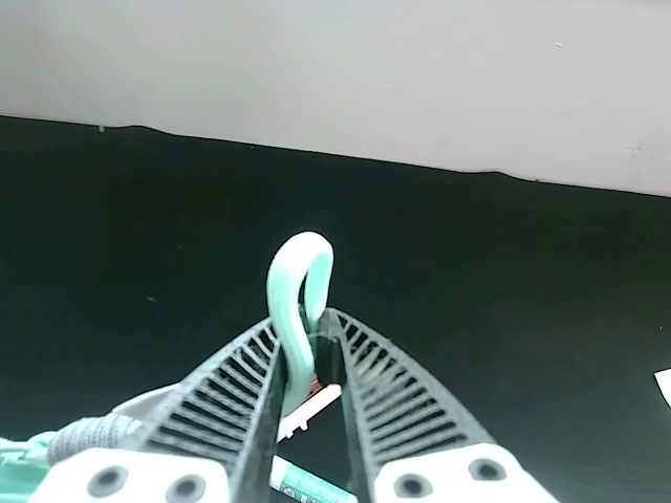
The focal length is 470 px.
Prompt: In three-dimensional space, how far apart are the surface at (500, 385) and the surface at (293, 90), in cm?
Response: 36.3 cm

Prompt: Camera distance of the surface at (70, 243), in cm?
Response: 51.4 cm

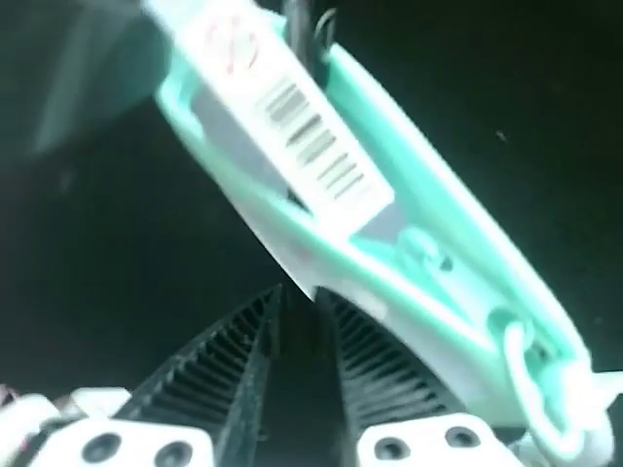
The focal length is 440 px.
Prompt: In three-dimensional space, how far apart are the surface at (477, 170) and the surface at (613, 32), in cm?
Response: 18.2 cm

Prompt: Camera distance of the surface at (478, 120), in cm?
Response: 36.2 cm

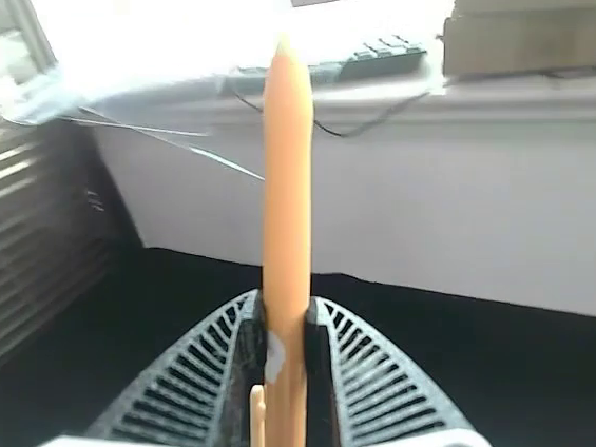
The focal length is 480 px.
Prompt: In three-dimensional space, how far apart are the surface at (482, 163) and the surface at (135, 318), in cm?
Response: 48.1 cm

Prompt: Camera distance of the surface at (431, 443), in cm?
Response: 7.9 cm

